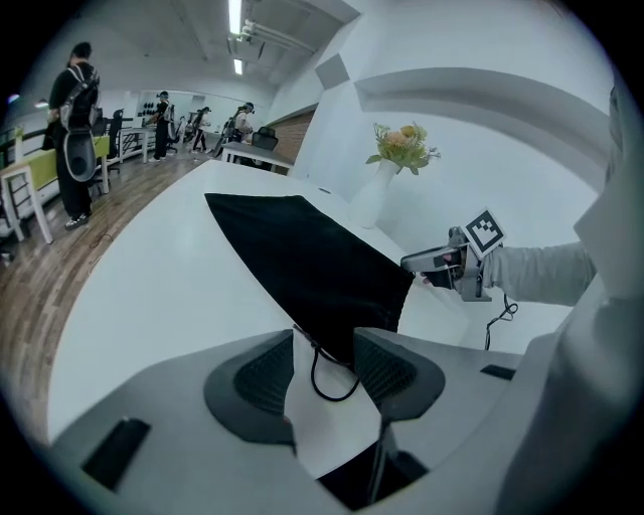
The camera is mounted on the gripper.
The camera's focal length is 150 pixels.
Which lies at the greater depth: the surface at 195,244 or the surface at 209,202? surface at 209,202
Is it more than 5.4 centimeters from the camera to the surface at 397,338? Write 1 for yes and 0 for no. 1
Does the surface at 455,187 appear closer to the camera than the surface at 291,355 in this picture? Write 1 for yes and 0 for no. 0
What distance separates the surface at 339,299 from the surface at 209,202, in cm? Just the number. 27.5
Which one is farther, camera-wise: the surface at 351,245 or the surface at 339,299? surface at 351,245
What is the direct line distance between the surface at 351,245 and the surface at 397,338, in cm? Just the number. 22.6
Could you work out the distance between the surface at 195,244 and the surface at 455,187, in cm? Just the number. 74.2
